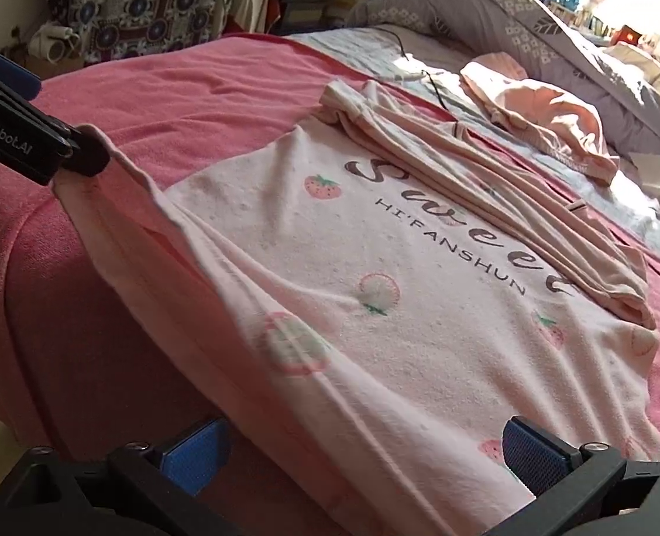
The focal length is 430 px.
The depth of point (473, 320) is 10.3 in.
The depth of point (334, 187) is 13.0 in.
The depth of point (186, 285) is 6.5 in.
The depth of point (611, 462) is 2.8 in.
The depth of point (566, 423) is 8.4 in.
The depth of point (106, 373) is 7.4 in.
